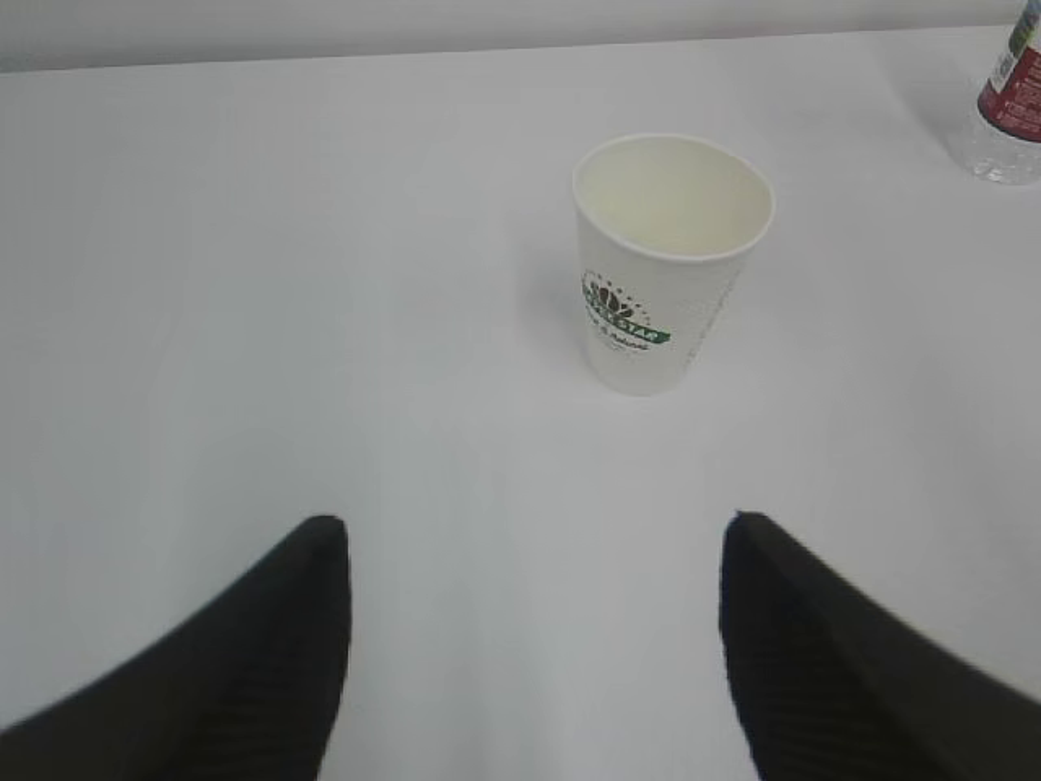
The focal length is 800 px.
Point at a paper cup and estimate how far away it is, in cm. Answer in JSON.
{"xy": [667, 269], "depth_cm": 34.0}
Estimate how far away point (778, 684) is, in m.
0.097
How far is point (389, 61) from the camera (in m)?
0.628
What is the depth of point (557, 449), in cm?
41.3
